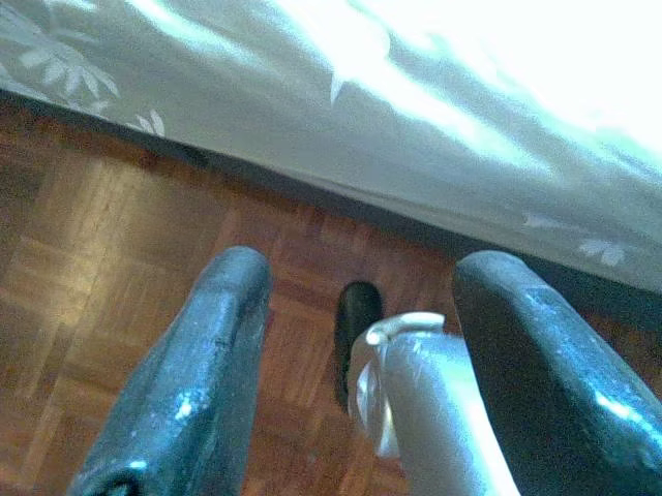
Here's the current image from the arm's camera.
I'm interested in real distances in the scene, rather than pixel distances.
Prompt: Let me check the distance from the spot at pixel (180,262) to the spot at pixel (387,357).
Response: 458 millimeters

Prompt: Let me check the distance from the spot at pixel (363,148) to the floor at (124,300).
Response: 505 millimeters

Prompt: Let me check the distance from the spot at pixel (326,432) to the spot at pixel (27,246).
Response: 548 millimeters

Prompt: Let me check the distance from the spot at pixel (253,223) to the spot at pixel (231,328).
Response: 604 millimeters

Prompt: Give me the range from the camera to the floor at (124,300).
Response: 647 millimeters

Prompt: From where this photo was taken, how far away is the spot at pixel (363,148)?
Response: 309 millimeters

